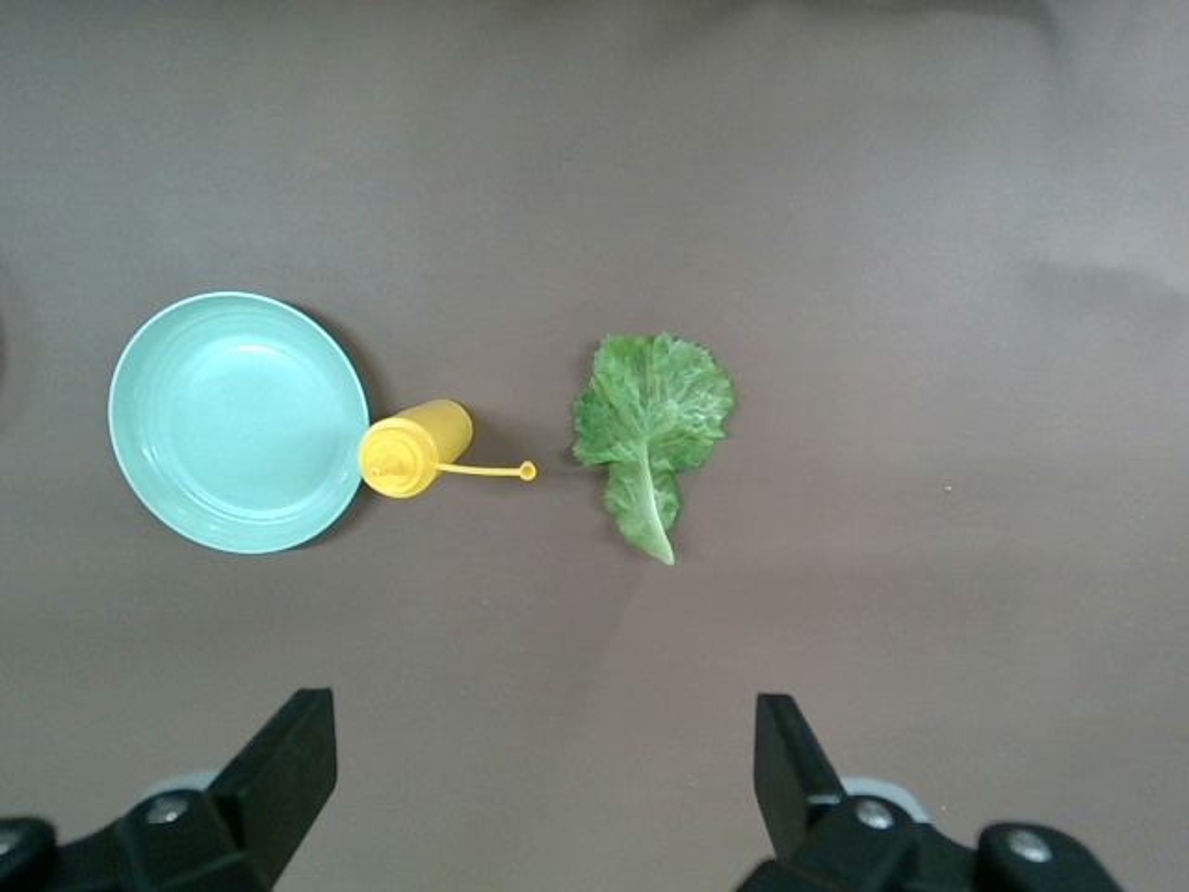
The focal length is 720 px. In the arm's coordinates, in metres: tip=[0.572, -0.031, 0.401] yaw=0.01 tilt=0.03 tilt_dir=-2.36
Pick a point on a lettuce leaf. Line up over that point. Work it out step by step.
Lettuce leaf: pixel (649, 428)
Going straight down, the gripper lands at: (591, 457)
Offset right in the picture ≈ 0.043 m
Offset up in the picture ≈ 0.022 m
Picture right, in the arm's axes = (cos(yaw), sin(yaw)) = (cos(0.01), sin(0.01)) = (1.000, 0.010)
Picture up, in the arm's axes = (-sin(yaw), cos(yaw)) = (-0.010, 1.000)
Move = offset right × picture right + offset up × picture up = 0.043 × (1.000, 0.010) + 0.022 × (-0.010, 1.000) = (0.043, 0.022) m
Goal = tip + move = (0.572, -0.031) + (0.043, 0.022) = (0.615, -0.009) m
Length of the move = √(0.043² + 0.022²) = 0.048 m
Lined up already (within 0.02 m)? 0.048 ≥ 0.02, so no
